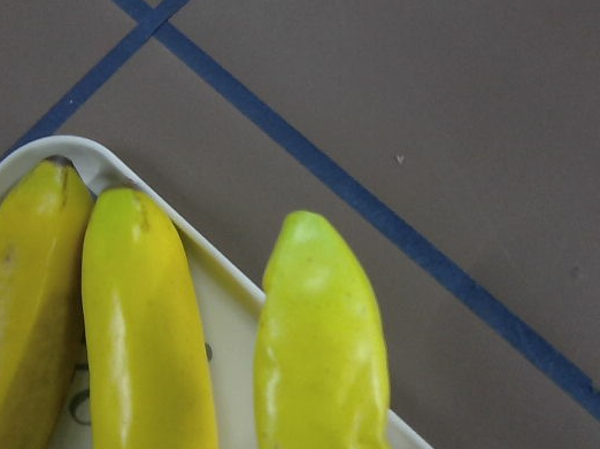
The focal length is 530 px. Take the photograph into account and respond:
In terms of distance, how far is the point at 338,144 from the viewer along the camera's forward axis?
224mm

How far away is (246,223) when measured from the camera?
0.720 ft

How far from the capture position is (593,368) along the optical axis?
19.8 cm

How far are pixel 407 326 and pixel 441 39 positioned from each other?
4.86 inches

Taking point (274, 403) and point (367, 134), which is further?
point (367, 134)

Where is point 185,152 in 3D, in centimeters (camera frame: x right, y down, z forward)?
(-4.9, -3.1, 22.9)

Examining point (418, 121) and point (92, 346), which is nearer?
point (92, 346)

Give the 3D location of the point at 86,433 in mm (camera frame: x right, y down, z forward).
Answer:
(-82, 80, 205)

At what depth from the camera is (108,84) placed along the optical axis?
9.41 inches

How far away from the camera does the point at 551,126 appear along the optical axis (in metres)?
0.22

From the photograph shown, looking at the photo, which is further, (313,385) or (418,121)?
(418,121)

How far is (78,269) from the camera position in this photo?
0.20m

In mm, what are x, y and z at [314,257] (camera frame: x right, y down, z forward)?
(4, 10, 156)

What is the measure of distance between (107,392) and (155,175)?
94 millimetres

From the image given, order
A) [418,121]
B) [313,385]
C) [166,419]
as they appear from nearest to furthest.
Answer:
[313,385] → [166,419] → [418,121]

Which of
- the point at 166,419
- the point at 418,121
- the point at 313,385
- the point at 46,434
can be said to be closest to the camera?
the point at 313,385

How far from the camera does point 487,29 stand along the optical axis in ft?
0.76

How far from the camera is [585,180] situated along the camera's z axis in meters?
0.21

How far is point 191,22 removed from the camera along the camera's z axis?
24.3 centimetres

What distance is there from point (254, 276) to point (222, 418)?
0.06 meters

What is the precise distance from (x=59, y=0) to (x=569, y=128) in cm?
23.7

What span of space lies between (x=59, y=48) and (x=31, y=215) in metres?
0.10

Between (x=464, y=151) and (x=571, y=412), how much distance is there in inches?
4.15
